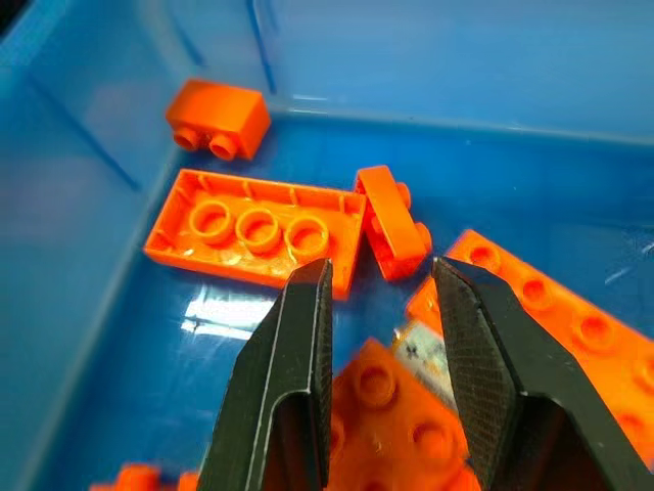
what depth is pixel (78, 114) at Answer: 12.0 cm
what depth is pixel (432, 213) at Answer: 13.4 cm
what depth is pixel (406, 267) at Answer: 11.9 cm
what depth is pixel (526, 317) at Answer: 7.0 cm
what depth is pixel (200, 118) at Answer: 14.4 cm
